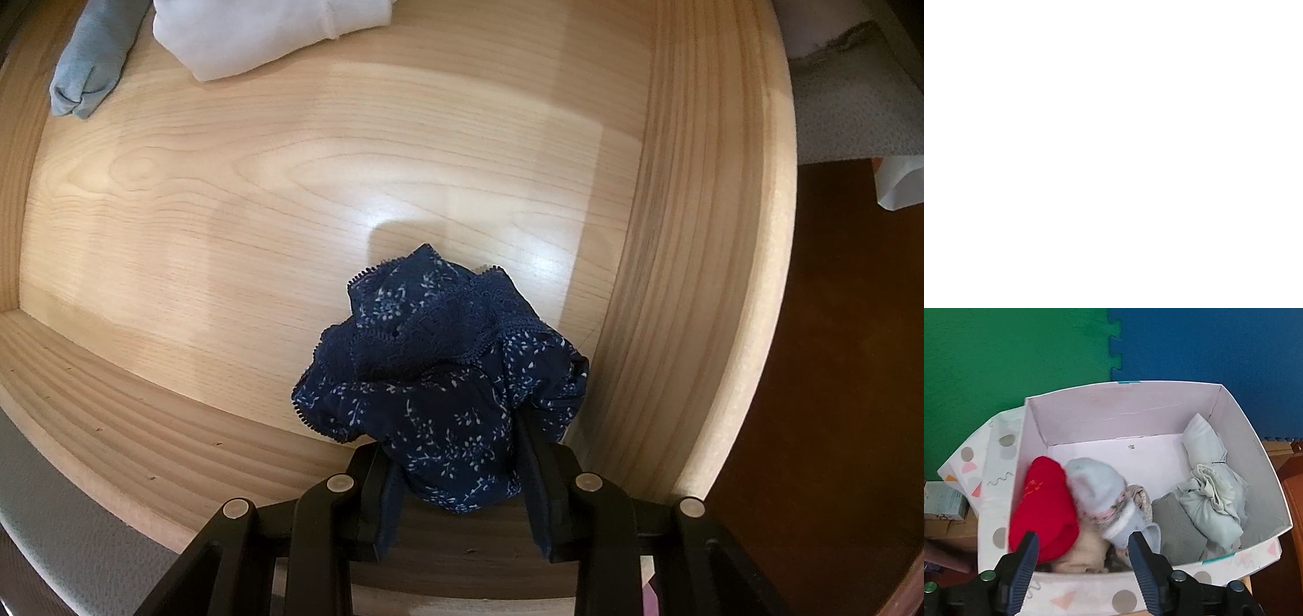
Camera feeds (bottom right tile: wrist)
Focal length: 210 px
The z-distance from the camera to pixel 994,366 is 0.335 m.
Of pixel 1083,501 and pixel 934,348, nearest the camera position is pixel 1083,501.
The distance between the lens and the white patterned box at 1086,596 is 0.219 m.
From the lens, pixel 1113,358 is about 0.387 m away.
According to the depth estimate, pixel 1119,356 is 0.385 m from the camera.
